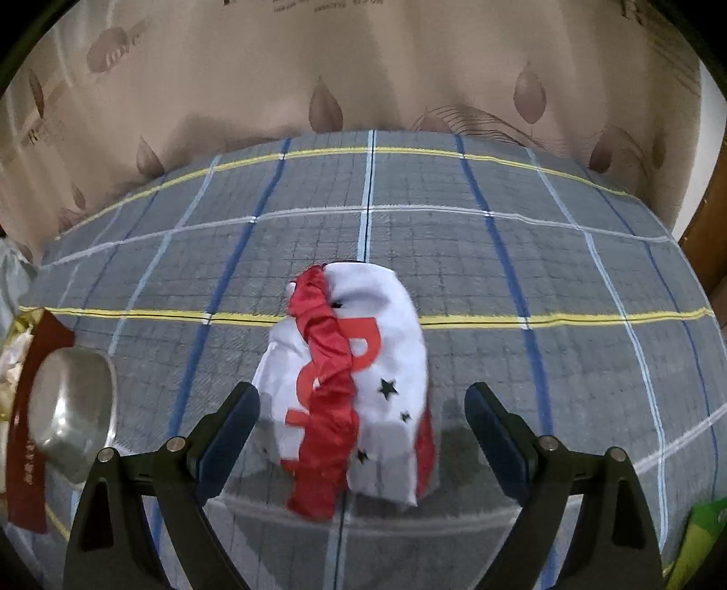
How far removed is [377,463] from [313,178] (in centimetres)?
26.0

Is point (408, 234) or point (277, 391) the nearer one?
point (277, 391)

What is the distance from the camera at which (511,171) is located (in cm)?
25.6

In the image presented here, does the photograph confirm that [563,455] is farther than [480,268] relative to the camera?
No

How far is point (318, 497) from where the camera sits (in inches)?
3.61

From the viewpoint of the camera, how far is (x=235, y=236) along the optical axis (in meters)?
0.22

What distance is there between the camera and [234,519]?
97mm

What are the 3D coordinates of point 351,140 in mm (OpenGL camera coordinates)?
(-13, 196, -285)

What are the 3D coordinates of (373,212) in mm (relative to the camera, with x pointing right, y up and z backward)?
(10, 78, -219)

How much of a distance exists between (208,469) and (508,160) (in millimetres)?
375

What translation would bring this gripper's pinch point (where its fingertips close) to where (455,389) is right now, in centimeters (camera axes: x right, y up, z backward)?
(4.6, -0.5, -0.3)

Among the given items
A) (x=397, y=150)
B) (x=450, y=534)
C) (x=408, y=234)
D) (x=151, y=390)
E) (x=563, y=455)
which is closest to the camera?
(x=563, y=455)

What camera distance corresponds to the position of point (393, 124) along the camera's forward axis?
0.29 meters

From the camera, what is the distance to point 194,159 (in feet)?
1.02

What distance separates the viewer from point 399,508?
100 mm

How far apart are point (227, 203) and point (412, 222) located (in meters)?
0.19

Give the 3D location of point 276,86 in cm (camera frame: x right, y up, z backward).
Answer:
(-10.2, 26.6, -24.6)

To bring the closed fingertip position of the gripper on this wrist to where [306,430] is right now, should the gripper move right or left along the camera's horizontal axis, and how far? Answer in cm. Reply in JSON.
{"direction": "left", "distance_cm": 2.3}

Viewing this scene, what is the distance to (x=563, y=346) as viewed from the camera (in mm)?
138

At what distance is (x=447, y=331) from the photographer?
15.2cm

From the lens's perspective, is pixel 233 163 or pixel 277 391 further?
pixel 233 163

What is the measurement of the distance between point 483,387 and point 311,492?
0.08m

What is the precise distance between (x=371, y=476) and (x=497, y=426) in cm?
5.2

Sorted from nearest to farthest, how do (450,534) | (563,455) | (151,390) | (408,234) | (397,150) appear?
(563,455) → (450,534) → (151,390) → (408,234) → (397,150)

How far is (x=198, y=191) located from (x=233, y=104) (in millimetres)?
123

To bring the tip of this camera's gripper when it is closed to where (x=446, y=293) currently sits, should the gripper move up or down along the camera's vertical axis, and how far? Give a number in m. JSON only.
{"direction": "up", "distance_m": 0.045}

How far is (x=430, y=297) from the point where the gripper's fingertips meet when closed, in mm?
71
